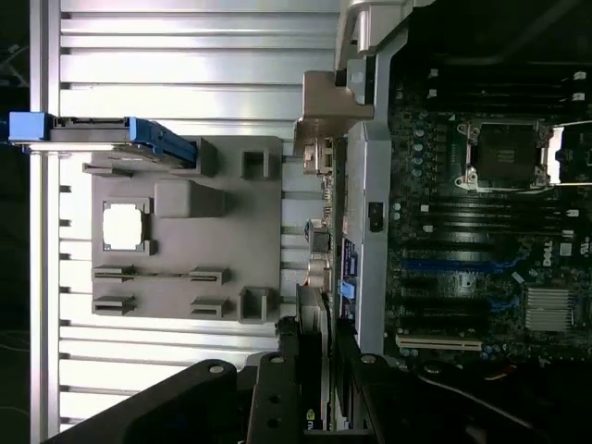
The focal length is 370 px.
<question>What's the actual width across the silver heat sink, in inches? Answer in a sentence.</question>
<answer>My estimate is 2 in.</answer>
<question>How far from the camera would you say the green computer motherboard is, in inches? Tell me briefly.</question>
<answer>Looks like 15 in.</answer>
